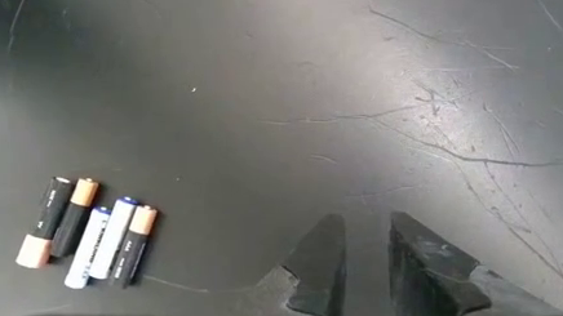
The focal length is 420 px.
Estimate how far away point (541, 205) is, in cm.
20.0
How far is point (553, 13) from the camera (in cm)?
21.5
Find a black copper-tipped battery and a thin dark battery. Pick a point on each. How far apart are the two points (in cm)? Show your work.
Black copper-tipped battery: at (66, 236), depth ≈ 22.8 cm
Thin dark battery: at (35, 252), depth ≈ 22.4 cm
Offset in the image plane ≈ 1.7 cm
Depth offset = 22.8 - 22.4 = 0.4 cm
Total distance = √(offset in the image plane² + depth offset²) = √(1.7² + 0.4²) = 1.7 cm
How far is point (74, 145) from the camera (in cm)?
24.7
